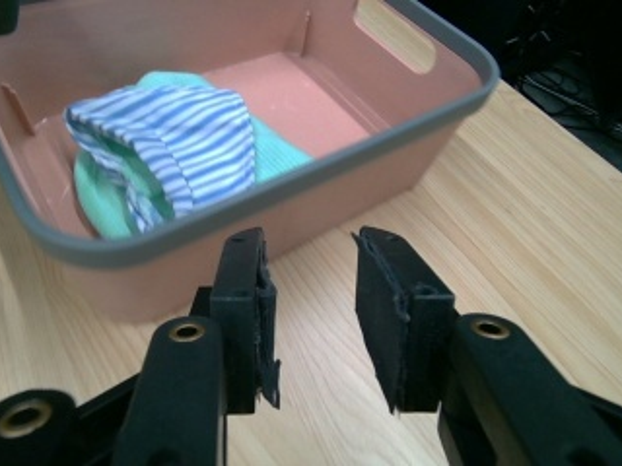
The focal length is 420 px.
Input: Depth of the striped cloth at (166, 134) from the viewer?
Output: The striped cloth at (166, 134) is at a depth of 23.9 cm.
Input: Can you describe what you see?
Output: A pink plastic bin with a grey rim sits on a light wooden surface, holding a blue-and-white striped cloth and a mint-green one, with two black gripper fingers in the foreground.
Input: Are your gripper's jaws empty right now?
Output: Yes, there is nothing between the jaws.
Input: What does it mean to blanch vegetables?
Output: Boil them briefly, then cool them in ice water.
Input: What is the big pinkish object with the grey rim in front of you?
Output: It is a plastic storage bin with a handle hole in its side.
